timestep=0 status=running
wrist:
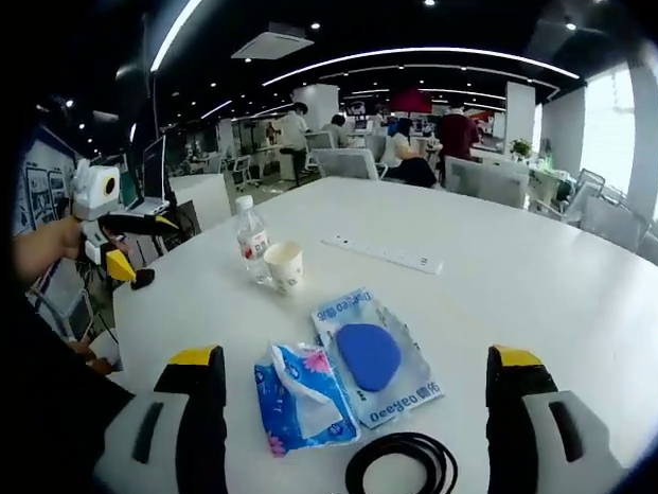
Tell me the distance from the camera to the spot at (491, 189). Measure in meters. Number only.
0.84

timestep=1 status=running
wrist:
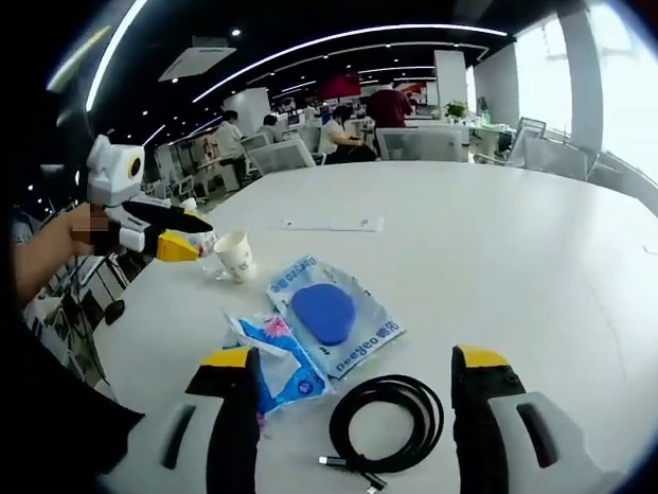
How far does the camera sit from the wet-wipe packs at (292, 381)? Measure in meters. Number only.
0.20

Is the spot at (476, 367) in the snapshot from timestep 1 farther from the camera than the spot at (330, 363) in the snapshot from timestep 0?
No.

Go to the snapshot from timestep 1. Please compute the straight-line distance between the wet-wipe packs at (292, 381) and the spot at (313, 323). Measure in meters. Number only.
0.10

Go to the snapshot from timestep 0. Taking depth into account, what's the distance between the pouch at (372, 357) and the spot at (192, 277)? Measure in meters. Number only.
0.49

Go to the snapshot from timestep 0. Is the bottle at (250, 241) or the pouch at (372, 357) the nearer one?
pouch

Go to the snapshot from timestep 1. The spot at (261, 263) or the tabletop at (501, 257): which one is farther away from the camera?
spot at (261, 263)

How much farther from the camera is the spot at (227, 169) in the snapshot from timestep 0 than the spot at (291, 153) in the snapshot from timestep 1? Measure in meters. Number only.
3.04

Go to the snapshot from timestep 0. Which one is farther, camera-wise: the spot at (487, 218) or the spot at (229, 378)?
spot at (487, 218)

